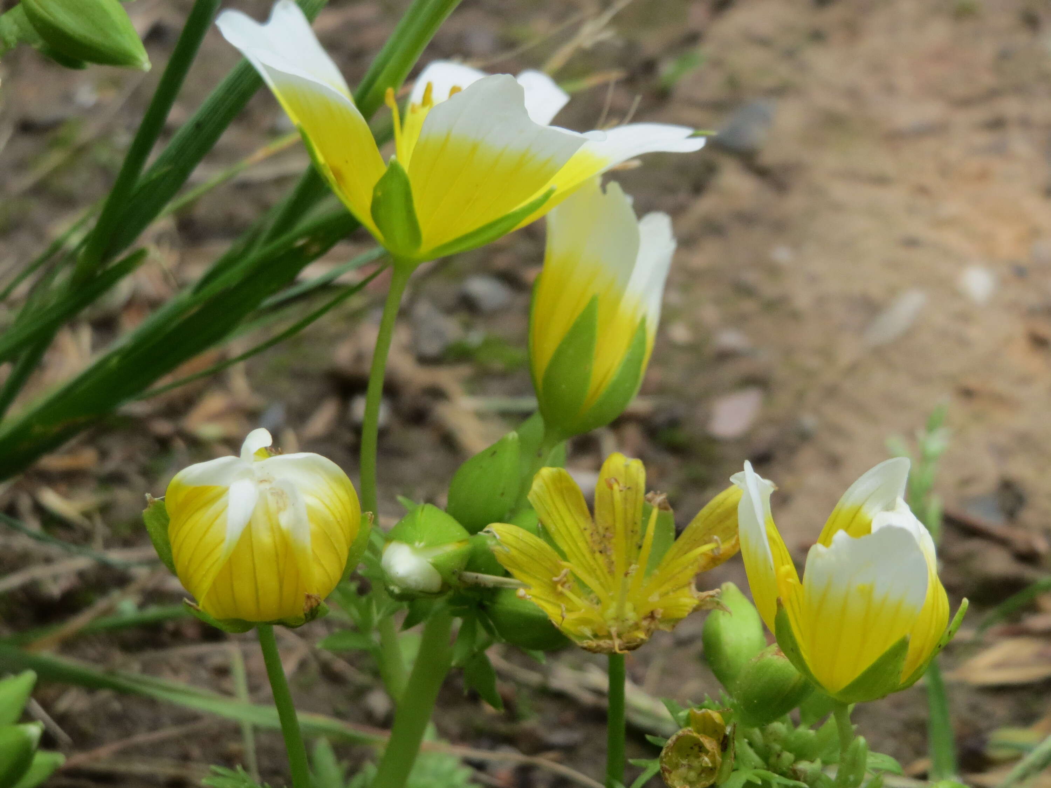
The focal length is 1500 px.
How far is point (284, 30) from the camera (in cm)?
8.8
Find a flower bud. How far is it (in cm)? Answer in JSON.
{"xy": [596, 307], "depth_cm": 9.0}
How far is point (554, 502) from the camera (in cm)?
8.3
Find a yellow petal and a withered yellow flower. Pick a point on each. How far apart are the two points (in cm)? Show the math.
Yellow petal: pixel (481, 159), depth ≈ 8.2 cm
Withered yellow flower: pixel (615, 556), depth ≈ 8.6 cm
Gap in the image plane ≈ 2.3 cm
Depth gap = 8.6 - 8.2 = 0.4 cm
Total distance = √(gap in the image plane² + depth gap²) = √(2.3² + 0.4²) = 2.3 cm
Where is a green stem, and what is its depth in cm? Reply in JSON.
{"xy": [377, 384], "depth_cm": 8.8}
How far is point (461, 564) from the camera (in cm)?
8.2
